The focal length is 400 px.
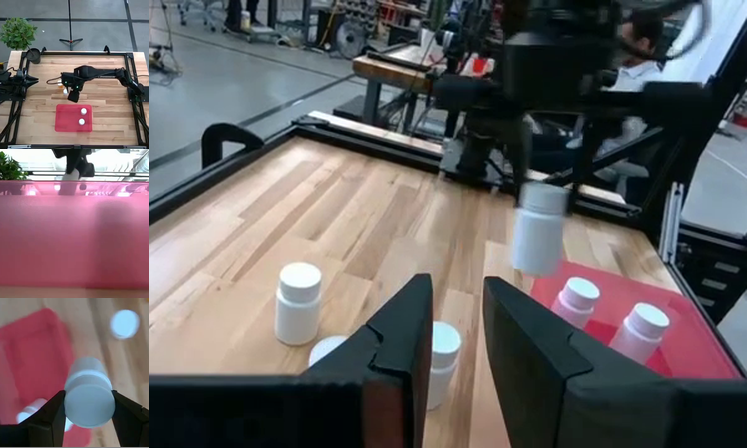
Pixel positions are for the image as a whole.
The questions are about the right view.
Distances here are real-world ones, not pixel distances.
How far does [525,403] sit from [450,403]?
30.8 centimetres

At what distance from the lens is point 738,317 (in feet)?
7.525

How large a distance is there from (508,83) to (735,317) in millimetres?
2625

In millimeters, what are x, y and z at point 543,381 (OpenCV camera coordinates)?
(17, 28, 71)

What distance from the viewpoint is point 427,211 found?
0.665 m

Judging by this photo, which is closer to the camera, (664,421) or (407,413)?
(664,421)

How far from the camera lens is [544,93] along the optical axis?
10.00 inches

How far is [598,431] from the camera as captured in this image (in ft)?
0.180

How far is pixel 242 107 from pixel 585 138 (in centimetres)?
346.1

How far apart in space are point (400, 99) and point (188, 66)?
9.357 ft

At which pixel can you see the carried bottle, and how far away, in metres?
(541,230), 0.319 metres

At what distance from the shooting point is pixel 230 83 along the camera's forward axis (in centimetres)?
355.8

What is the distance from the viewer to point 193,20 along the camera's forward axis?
497.0 cm

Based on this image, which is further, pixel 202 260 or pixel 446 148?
pixel 446 148

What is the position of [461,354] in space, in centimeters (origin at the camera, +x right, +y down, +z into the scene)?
(1.3, 13.5, 41.4)

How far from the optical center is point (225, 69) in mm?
3883

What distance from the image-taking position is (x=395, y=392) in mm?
59

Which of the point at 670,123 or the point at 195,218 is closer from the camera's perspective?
the point at 670,123
